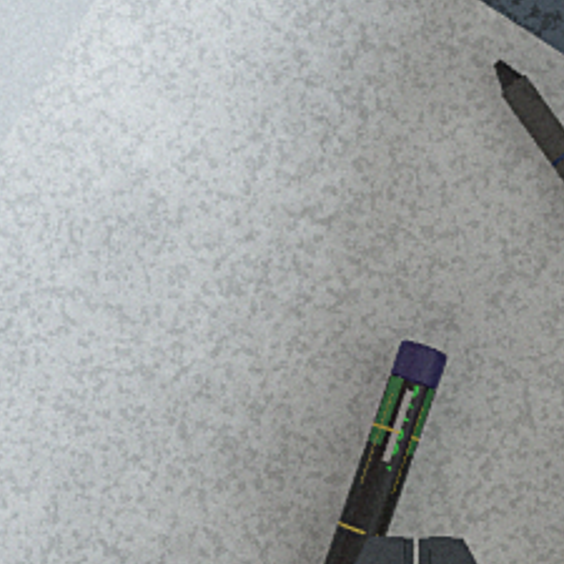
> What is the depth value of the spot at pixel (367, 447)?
Maybe 39cm.
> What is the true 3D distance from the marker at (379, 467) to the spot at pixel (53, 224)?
My estimate is 14cm.
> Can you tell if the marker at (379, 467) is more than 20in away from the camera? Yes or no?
no
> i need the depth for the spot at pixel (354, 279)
I'd estimate 41cm.
